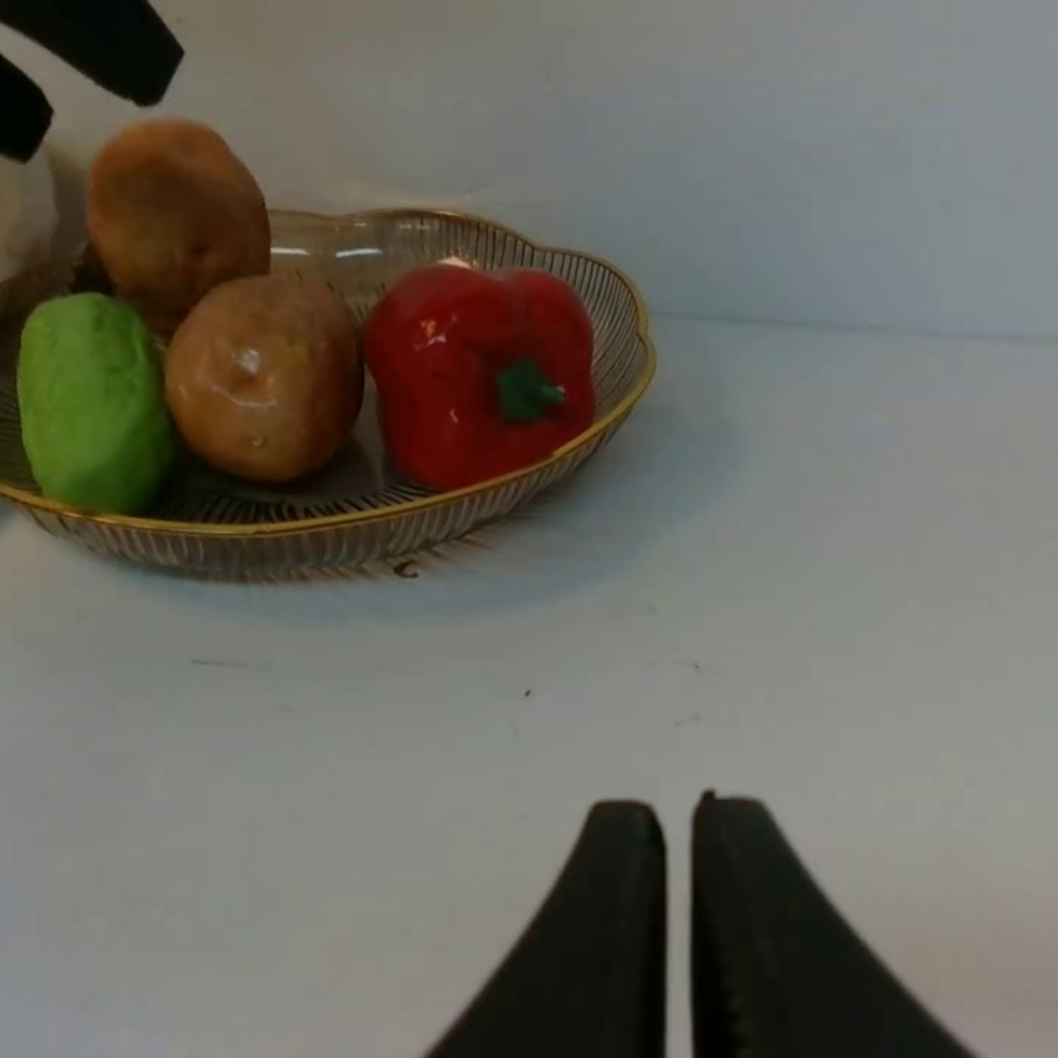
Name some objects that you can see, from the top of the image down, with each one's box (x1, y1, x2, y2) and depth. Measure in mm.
1. brown potato: [87, 119, 270, 334], 469 mm
2. red bell pepper: [364, 263, 594, 491], 417 mm
3. brown potato: [165, 276, 364, 483], 414 mm
4. green chayote: [16, 294, 176, 513], 409 mm

